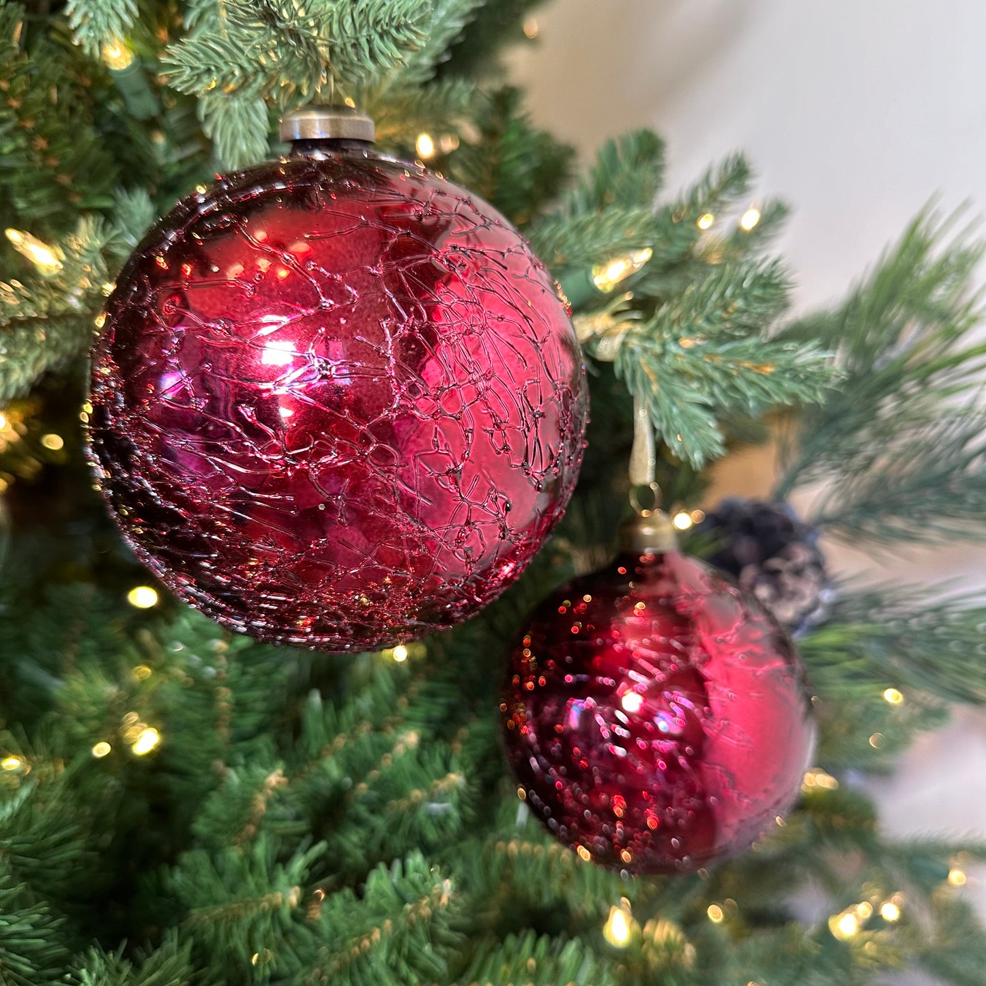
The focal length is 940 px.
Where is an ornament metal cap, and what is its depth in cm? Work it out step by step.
Position in the image: (327, 124)
Endpoints: (281, 123), (374, 127)
Size in pixels = √((374 - 281)² + (127 - 123)²) = 93 px
Real size ≈ 2.1 cm
Distance = focal length × real size / size in pixels = 940 × 2.1 / 93 = 21.2 cm
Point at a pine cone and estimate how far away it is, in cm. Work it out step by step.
Position in the image: (772, 559)
Endpoints: (721, 503), (825, 616)
Size in pixels = √((825 - 721)² + (616 - 503)²) = 154 px
Real size ≈ 5.6 cm
Distance = focal length × real size / size in pixels = 940 × 5.6 / 154 = 34.2 cm
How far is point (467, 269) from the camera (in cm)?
19.7
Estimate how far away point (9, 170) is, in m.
0.259
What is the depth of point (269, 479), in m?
0.187
